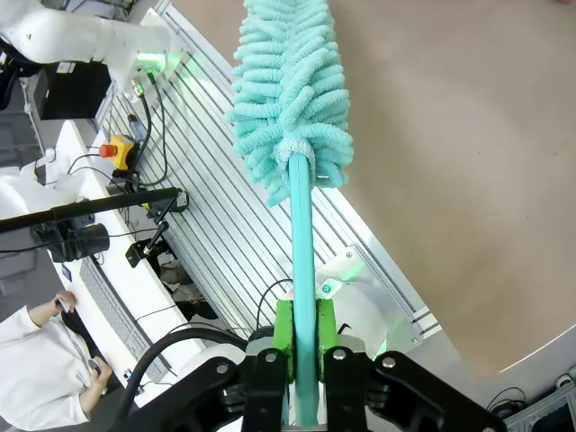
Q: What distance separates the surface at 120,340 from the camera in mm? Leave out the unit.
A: 890
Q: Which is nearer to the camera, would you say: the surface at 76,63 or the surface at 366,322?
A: surface at 366,322
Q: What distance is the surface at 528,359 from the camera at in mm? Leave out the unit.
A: 952
